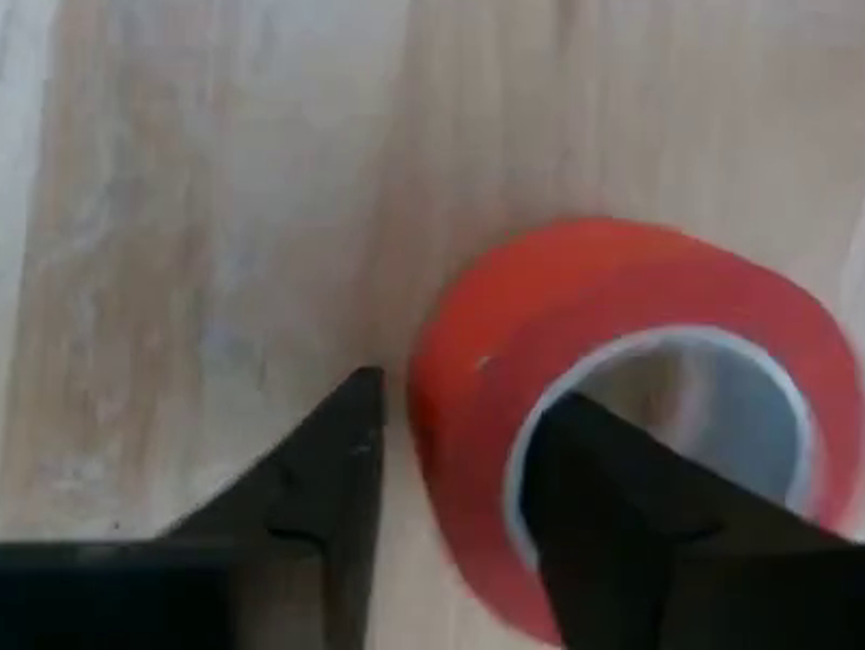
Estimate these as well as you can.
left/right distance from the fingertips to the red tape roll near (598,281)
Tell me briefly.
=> Roughly 1.6 centimetres to the right.
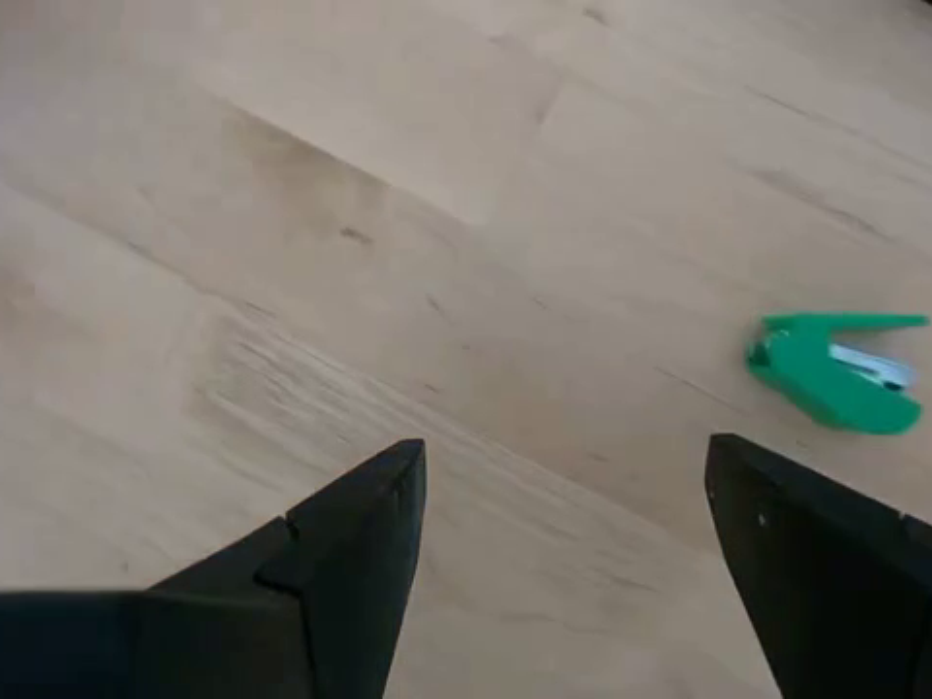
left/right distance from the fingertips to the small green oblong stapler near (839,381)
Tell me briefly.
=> Roughly 6.9 centimetres to the right.
